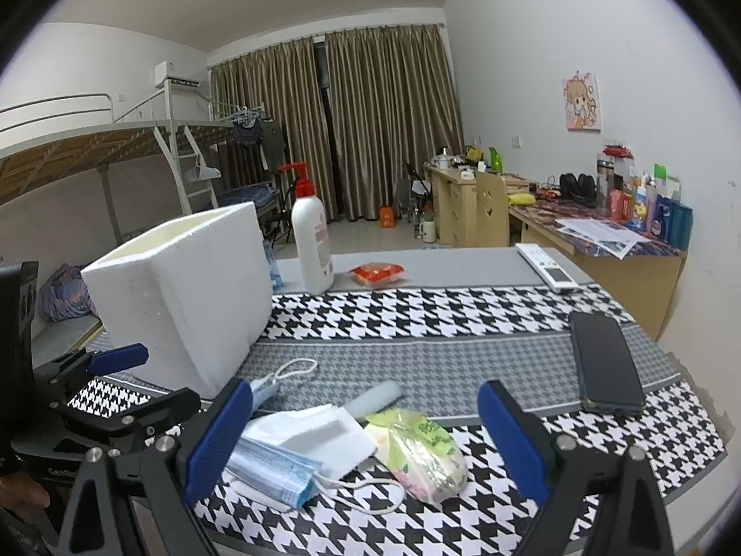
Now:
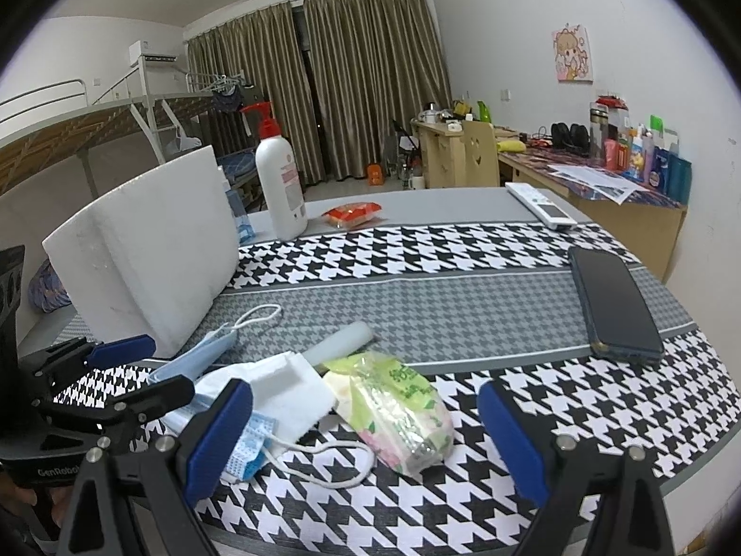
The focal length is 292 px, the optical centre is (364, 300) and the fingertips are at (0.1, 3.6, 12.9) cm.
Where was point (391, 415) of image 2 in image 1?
[421, 459]
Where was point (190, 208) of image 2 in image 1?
[234, 263]
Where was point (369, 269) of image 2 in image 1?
[394, 331]
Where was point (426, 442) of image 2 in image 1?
[448, 479]
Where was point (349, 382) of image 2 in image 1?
[388, 433]
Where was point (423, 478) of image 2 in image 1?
[442, 507]
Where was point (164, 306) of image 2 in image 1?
[208, 352]
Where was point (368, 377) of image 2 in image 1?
[403, 430]
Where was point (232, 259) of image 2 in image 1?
[267, 310]
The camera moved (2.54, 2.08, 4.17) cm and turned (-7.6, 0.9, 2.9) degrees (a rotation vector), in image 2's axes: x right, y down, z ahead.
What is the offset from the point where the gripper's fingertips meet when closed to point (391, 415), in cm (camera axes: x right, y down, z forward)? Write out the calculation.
Same point in image 1: (421, 459)
Lens distortion: too large to triangulate
Depth: about 13.8 cm
Right of the camera: about 1.4 cm
Down from the camera: about 5.8 cm
Offset = (right, down, depth) - fingertips = (1.4, 5.8, 13.8) - (0.1, 3.6, 12.9) = (1.3, 2.2, 0.9) cm
Between the fingers? no
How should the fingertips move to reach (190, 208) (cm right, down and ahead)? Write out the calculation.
Same point in image 1: (234, 263)
Lens distortion: too large to triangulate
Depth: about 24.5 cm
Right of the camera: about -17.5 cm
Down from the camera: about -9.2 cm
Offset = (right, down, depth) - fingertips = (-17.5, -9.2, 24.5) - (0.1, 3.6, 12.9) = (-17.6, -12.8, 11.6) cm
Between the fingers? no
